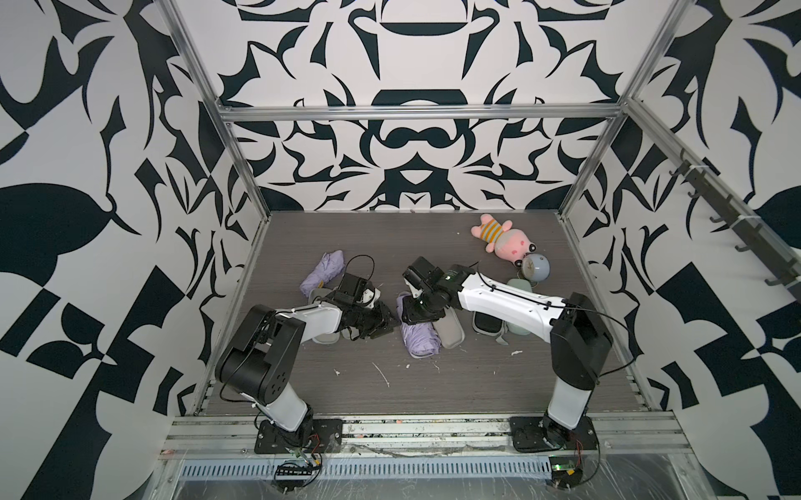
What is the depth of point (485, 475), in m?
0.706
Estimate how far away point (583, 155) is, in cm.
108.1
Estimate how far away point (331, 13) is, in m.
0.766
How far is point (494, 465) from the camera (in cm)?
71.9
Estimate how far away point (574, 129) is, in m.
1.007
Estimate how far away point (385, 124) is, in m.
1.000
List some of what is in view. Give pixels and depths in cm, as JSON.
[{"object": "white perforated cable tray", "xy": [462, 469], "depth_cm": 71.4}, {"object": "blue round alarm clock", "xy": [535, 268], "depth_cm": 97.4}, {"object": "pink plush pig toy", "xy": [510, 244], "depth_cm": 104.9}, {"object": "aluminium cage frame", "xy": [671, 433], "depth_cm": 76.8}]
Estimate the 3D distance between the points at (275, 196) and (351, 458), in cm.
90.9
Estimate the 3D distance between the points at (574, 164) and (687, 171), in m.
0.431
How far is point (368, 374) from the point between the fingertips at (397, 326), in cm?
14.9
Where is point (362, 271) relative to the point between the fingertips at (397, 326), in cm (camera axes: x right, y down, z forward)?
-9.3, -16.0, -4.9
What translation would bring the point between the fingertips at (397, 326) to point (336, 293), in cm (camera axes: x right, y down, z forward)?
-14.6, -11.4, -13.6
